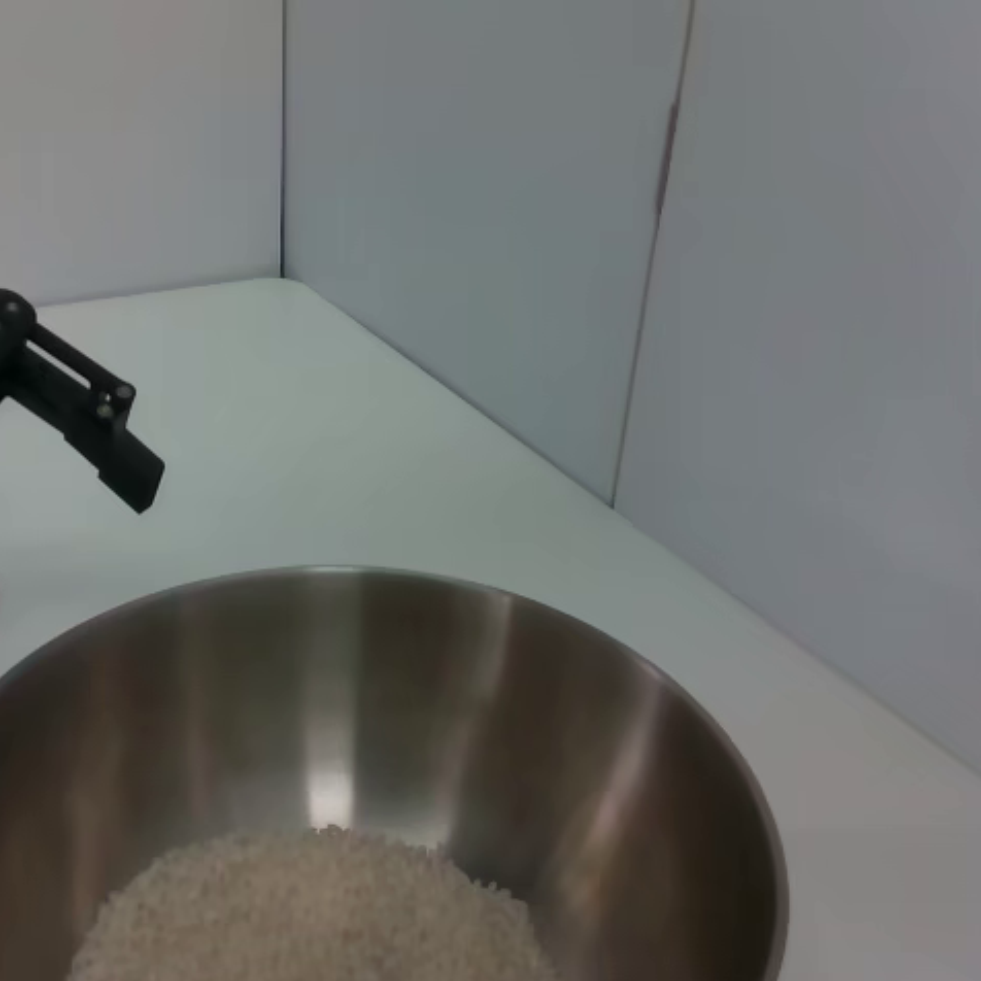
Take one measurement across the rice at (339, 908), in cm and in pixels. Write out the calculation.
Actual size ≈ 12.7 cm
Edges: (102, 908), (524, 908)
Size in pixels = 524 − 102 = 422 px
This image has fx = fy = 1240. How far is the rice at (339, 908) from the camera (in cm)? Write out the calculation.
Distance from the camera = focal length × actual size / size in pixels = 1240 × 12.7 / 422 = 37.3 cm
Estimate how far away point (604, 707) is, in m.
0.377
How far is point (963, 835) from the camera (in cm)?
44.2
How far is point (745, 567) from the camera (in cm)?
55.8
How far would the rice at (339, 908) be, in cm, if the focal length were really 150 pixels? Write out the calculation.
Distance from the camera = focal length × actual size / size in pixels = 150 × 12.7 / 422 = 4.5 cm
